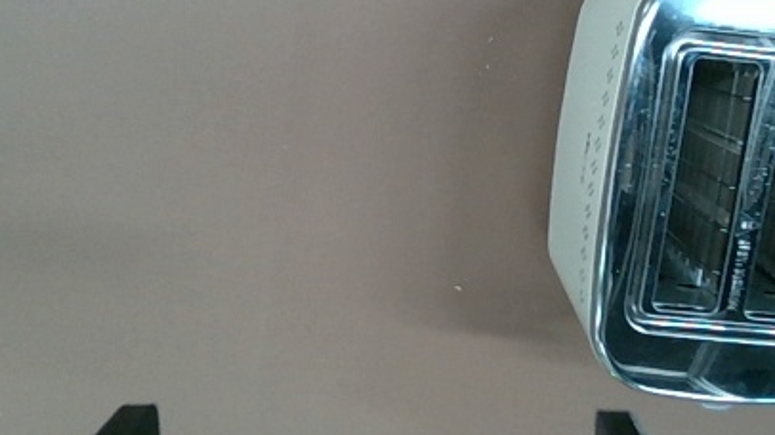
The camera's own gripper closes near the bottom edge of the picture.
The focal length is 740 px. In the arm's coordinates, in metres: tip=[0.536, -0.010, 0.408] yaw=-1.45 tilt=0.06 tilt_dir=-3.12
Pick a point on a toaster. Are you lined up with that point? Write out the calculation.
Toaster: pixel (739, 88)
Where the gripper would land: (416, 142)
Offset right in the image ≈ 0.182 m
Offset up in the image ≈ 0.052 m
Image right, in the arm's axes = (cos(yaw), sin(yaw)) = (cos(-1.45), sin(-1.45)) = (0.121, -0.993)
Image up, in the arm's axes = (-sin(yaw), cos(yaw)) = (0.993, 0.121)
Move = offset right * image right + offset up * image up = 0.182 * (0.121, -0.993) + 0.052 * (0.993, 0.121) = (0.074, -0.174) m
Goal = tip + move = (0.536, -0.010) + (0.074, -0.174) = (0.610, -0.184) m
Distance to move = sqrt(0.074^2 + (-0.174)^2) = 0.189 m
Lined up (within 0.02 m)? 0.189 >= 0.02, so no
